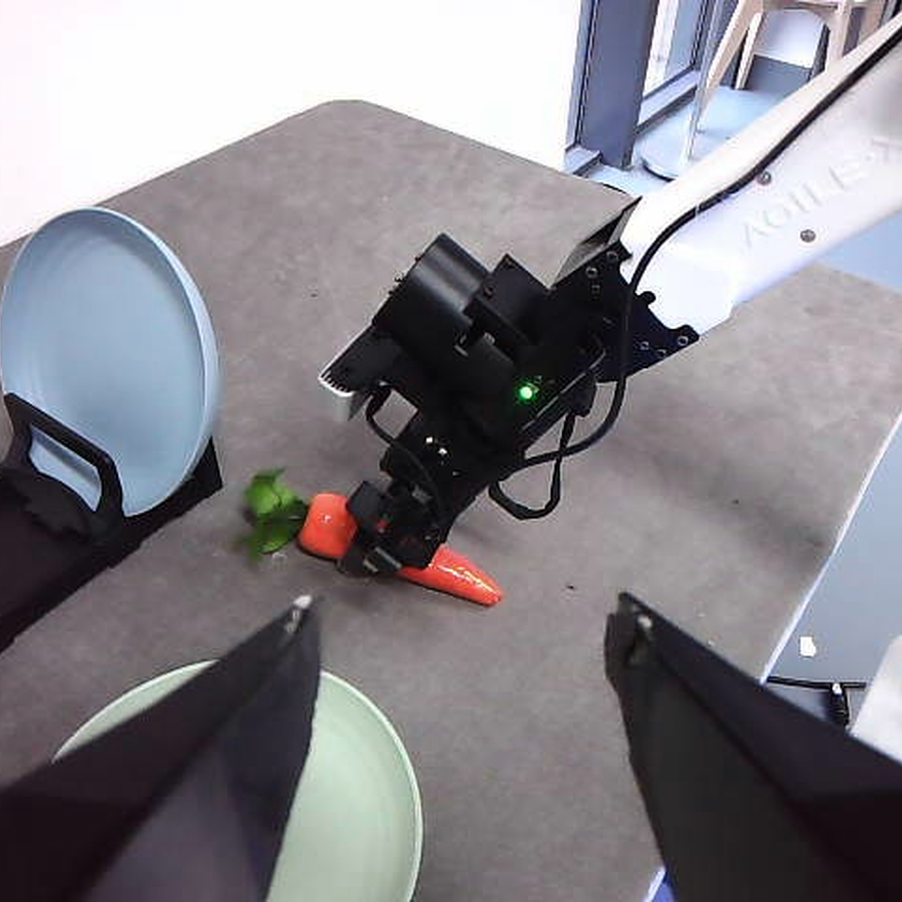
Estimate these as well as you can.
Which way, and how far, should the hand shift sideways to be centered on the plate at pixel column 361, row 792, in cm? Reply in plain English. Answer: The sideways correction needed to align the end effector with the plate at pixel column 361, row 792 is 5.7 cm left.
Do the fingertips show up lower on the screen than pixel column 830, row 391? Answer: Yes.
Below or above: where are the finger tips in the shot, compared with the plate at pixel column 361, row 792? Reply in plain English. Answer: The finger tips appear above the plate at pixel column 361, row 792 in the shot.
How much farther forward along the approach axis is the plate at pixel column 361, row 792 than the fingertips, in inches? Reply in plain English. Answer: In the gripper's forward direction, the gap from the tips to the plate at pixel column 361, row 792 measures 10.0 in.
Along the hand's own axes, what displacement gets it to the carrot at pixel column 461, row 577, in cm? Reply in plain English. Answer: The fingertips will meet the carrot at pixel column 461, row 577 after a gripper-frame move of 0.4 cm left, 19.6 cm down and 37.0 cm forward.
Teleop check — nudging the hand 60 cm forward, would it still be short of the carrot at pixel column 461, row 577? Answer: no
